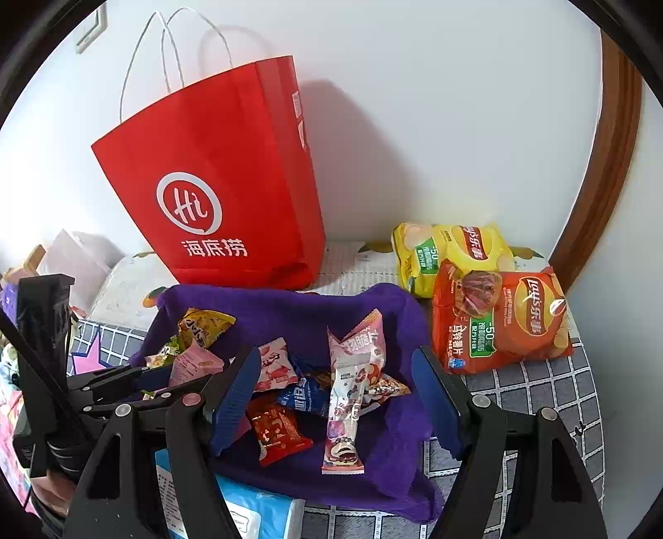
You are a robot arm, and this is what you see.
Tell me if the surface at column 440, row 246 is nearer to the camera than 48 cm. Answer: Yes
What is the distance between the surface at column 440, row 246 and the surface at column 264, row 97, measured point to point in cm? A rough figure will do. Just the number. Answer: 24
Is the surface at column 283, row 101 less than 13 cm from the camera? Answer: No
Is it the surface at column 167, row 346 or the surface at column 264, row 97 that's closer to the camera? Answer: surface at column 264, row 97
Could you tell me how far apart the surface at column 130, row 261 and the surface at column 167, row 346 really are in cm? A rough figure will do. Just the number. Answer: 37
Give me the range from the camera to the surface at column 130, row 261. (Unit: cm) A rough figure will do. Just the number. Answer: 43
